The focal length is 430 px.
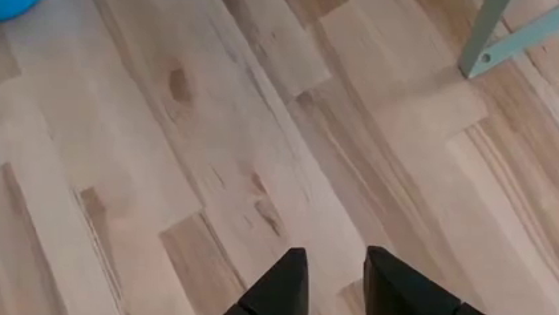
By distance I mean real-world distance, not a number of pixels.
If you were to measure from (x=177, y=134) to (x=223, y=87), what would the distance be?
0.054 metres

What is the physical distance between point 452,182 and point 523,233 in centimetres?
5.9

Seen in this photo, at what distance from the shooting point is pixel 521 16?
1.085ft

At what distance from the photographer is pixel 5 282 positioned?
0.340 metres

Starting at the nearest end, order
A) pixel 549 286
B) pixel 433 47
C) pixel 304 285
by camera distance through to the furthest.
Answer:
pixel 304 285, pixel 549 286, pixel 433 47

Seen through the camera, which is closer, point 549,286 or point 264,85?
point 549,286

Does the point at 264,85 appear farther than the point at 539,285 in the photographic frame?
Yes

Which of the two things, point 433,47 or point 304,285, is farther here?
point 433,47

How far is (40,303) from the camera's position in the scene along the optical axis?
1.083 ft

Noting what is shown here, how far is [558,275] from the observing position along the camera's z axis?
0.276m

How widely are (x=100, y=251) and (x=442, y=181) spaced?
0.264m

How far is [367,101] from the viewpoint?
33.2 centimetres

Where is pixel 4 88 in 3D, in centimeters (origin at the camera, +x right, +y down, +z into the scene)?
(-24.0, -6.0, 39.0)

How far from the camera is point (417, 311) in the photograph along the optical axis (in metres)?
0.067

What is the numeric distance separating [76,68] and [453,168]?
0.322 m

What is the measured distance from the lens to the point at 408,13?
34.7cm

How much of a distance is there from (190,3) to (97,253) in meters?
0.221

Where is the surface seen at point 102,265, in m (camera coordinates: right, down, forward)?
(-0.135, 0.083, 0.331)

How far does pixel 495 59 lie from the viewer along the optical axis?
1.060 ft

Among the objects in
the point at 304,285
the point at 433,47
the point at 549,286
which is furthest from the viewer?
the point at 433,47

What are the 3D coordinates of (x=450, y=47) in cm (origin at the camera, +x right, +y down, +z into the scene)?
(13.3, -8.5, 33.3)

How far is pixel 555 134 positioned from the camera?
0.302 m

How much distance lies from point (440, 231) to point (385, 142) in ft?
0.249
